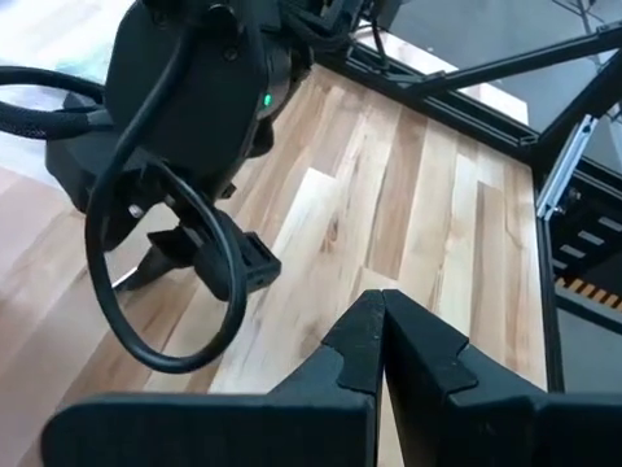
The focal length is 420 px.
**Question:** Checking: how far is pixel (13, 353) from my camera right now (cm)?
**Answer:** 31.0

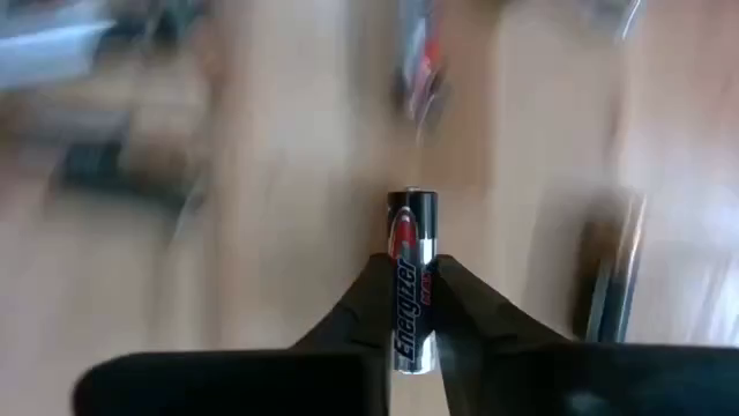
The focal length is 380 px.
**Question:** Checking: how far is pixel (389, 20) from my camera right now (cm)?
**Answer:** 12.2

